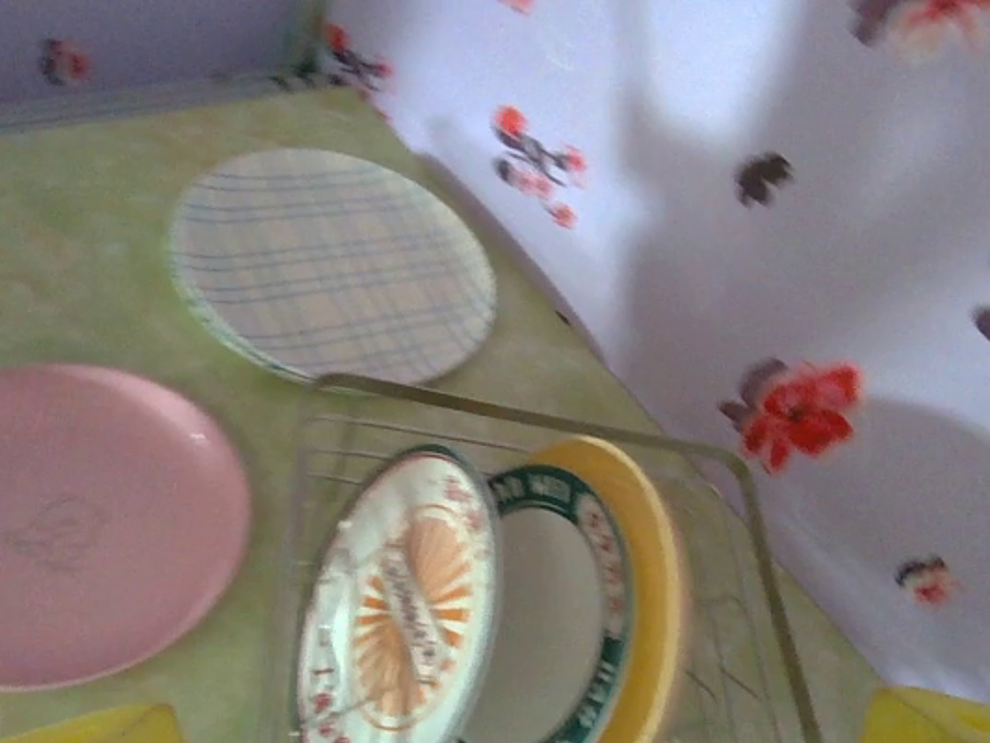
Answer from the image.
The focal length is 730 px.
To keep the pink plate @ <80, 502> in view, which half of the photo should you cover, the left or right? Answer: right
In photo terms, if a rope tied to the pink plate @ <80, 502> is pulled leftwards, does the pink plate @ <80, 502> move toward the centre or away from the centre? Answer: away from the centre
